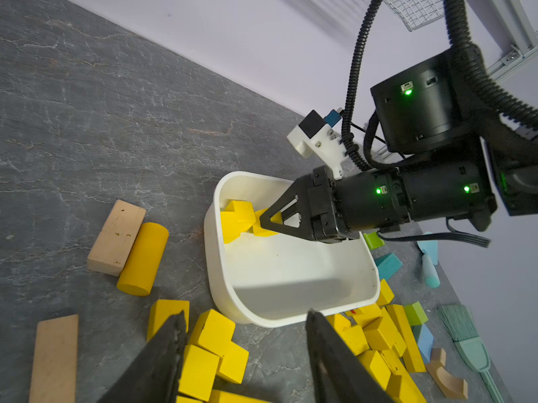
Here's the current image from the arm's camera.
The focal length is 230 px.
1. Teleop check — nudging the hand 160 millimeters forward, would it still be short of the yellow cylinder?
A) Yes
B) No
B
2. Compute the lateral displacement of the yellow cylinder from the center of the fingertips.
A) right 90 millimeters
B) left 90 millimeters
B
